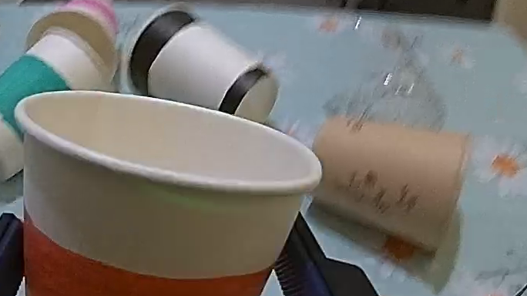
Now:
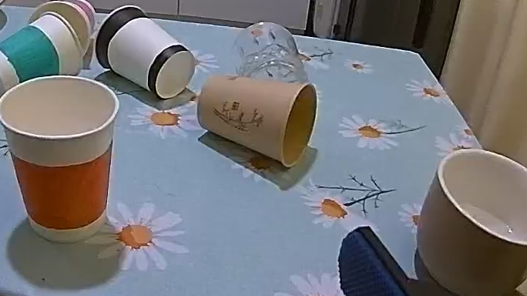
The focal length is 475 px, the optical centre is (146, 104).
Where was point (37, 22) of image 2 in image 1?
[39, 47]
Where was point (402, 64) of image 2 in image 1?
[497, 48]
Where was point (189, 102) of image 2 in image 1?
hidden
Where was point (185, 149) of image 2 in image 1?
hidden
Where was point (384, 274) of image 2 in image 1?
on the gripper
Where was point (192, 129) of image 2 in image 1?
hidden
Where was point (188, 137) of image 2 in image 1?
hidden
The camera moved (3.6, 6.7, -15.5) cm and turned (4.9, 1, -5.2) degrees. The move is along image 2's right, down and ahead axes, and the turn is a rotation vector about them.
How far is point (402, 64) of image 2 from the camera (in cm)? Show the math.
Match in image 1: (497, 48)
Lens distortion: too large to triangulate
Depth ≈ 58.1 cm
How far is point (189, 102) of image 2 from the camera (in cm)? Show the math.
Match in image 1: hidden, so can't triangulate
Depth ≈ 47.5 cm
